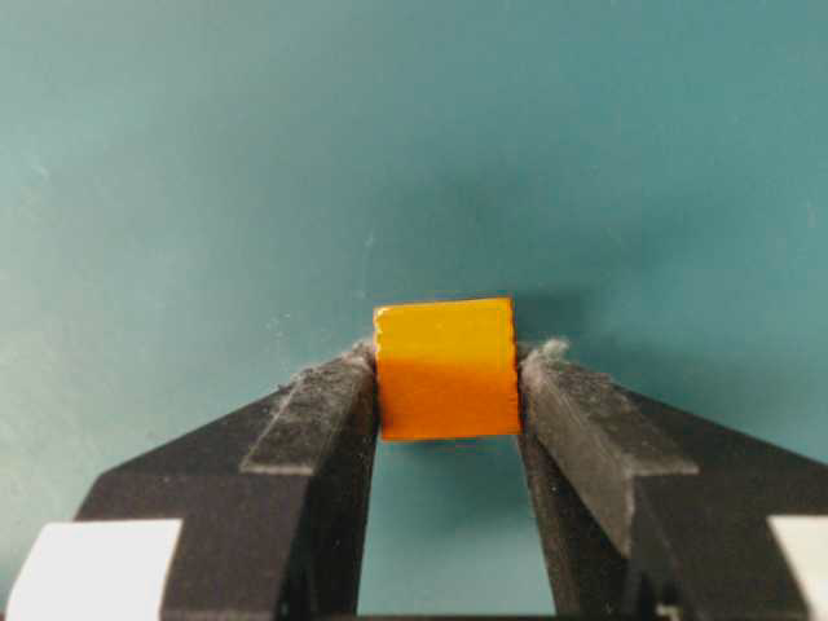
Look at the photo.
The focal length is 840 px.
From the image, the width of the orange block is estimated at 2.2cm.
